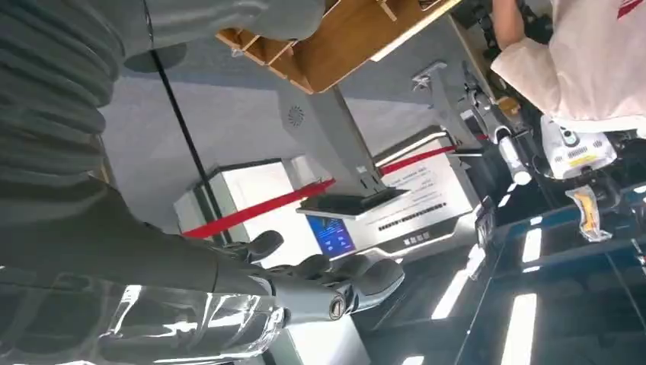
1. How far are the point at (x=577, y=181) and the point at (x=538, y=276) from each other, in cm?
Roughly 259.5cm.
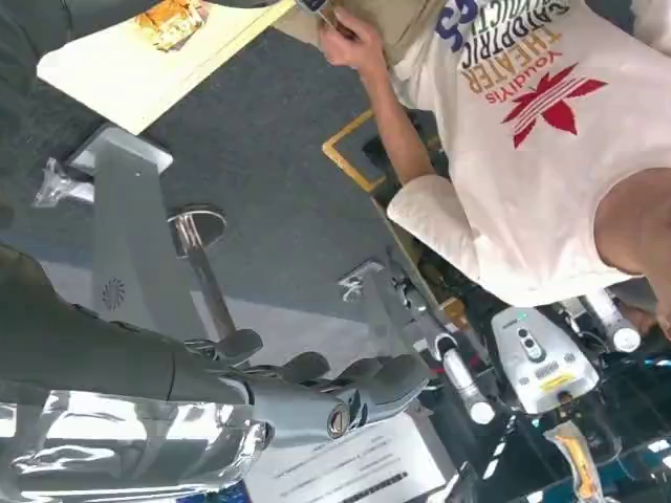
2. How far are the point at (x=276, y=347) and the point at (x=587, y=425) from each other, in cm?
Roughly 290.0cm.
